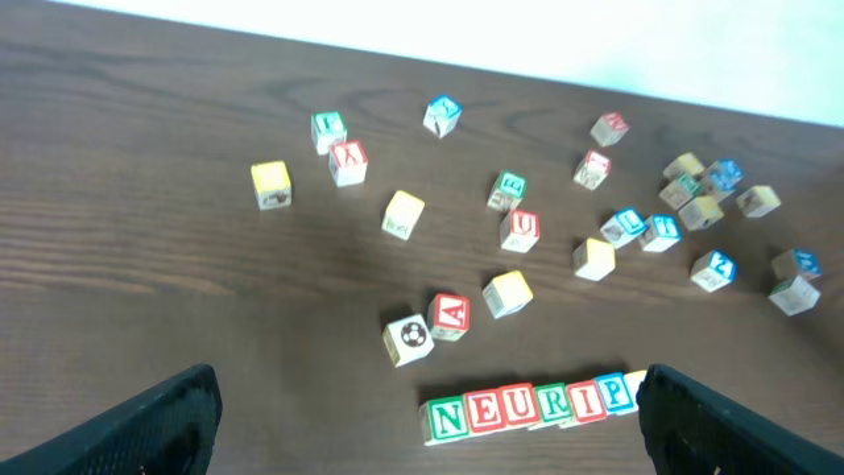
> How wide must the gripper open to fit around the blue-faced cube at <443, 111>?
4.0 centimeters
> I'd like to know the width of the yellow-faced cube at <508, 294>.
4.1 centimeters
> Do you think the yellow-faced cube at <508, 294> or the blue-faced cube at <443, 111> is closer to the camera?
the yellow-faced cube
